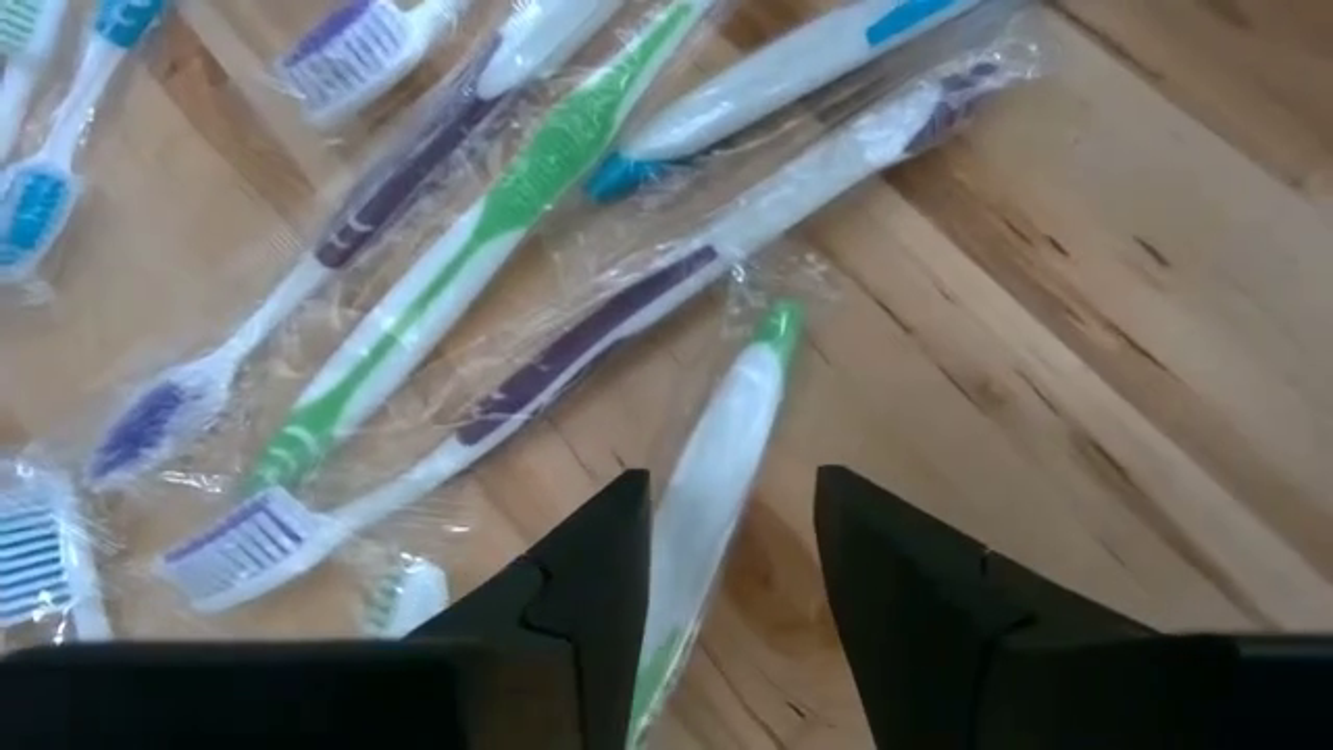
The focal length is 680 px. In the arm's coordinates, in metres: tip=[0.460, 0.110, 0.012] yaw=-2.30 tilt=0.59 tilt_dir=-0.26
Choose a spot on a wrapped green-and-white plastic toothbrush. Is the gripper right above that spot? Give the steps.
Wrapped green-and-white plastic toothbrush: at (717, 469)
Where the gripper would land: (760, 487)
Gap right in the picture ≈ -0.007 m
Gap up in the picture ≈ 0.003 m
Picture right, in the arm's axes = (cos(yaw), sin(yaw)) = (cos(-2.30), sin(-2.30)) = (-0.666, -0.746)
Picture up, in the arm's axes = (-sin(yaw), cos(yaw)) = (0.746, -0.666)
Move = gap right × picture right + gap up × picture up = -0.007 × (-0.666, -0.746) + 0.003 × (0.746, -0.666) = (0.007, 0.003) m
Goal = tip + move = (0.460, 0.110) + (0.007, 0.003) = (0.467, 0.113) m
Distance to move = √(0.007² + 0.003²) = 0.008 m
Lined up (within 0.02 m)? 0.008 < 0.02, so yes
